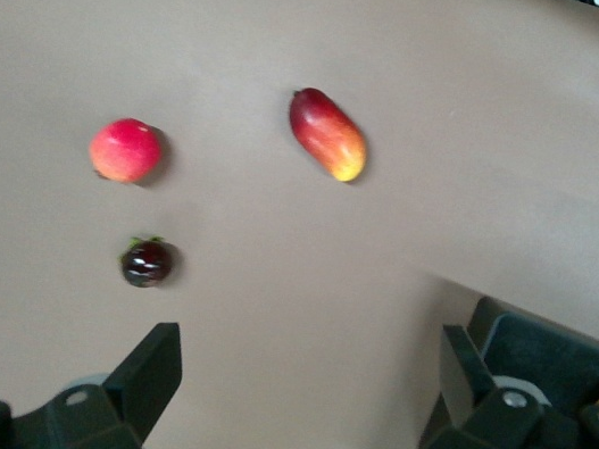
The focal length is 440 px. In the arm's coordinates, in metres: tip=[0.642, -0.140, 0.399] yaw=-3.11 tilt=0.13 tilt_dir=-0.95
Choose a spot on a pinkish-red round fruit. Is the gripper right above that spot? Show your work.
Pinkish-red round fruit: at (125, 148)
Spot straight below the gripper: (354, 236)
Error right in the picture ≈ -0.268 m
Error up in the picture ≈ 0.116 m
Picture right, in the arm's axes = (cos(yaw), sin(yaw)) = (cos(-3.11), sin(-3.11)) = (-1.000, -0.032)
Picture up, in the arm's axes = (-sin(yaw), cos(yaw)) = (0.032, -1.000)
Move = error right × picture right + error up × picture up = -0.268 × (-1.000, -0.032) + 0.116 × (0.032, -1.000) = (0.272, -0.107) m
Target = tip + move = (0.642, -0.140) + (0.272, -0.107) = (0.914, -0.247) m
Length of the move = √(0.272² + (-0.107)²) = 0.292 m
Lined up (within 0.02 m)? 0.292 ≥ 0.02, so no
